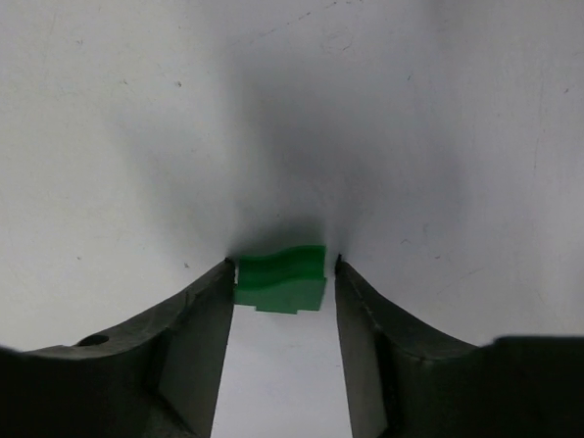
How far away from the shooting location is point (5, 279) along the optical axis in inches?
6.34

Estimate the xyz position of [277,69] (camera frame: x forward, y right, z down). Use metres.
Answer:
(0.094, -0.003, -0.036)

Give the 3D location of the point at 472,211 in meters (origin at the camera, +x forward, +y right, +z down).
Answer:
(0.124, 0.059, -0.003)

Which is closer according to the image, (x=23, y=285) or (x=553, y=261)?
(x=553, y=261)

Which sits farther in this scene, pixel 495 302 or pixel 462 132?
pixel 495 302

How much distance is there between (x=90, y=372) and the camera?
0.161 ft

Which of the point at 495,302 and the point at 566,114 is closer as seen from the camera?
the point at 566,114

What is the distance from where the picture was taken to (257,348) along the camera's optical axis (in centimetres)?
19.6

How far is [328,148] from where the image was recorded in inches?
4.30

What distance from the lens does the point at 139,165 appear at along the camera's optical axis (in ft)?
0.38

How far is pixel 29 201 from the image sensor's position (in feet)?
0.42

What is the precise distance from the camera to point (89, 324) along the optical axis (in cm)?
18.5

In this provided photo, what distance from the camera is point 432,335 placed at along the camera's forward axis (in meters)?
0.08

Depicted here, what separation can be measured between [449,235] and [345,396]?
0.15 meters

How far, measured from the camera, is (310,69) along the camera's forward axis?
0.09m

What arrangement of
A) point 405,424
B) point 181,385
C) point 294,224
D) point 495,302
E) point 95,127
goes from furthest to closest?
point 495,302
point 294,224
point 95,127
point 181,385
point 405,424

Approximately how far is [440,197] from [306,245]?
4.8 centimetres

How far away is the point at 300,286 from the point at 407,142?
6.0 centimetres

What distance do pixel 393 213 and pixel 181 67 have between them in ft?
0.25

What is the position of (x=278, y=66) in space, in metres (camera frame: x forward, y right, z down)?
(0.093, -0.003, -0.037)

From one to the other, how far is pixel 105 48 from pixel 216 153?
3.7 cm

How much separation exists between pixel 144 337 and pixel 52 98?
0.227 ft

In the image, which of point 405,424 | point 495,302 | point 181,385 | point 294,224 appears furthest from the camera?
point 495,302
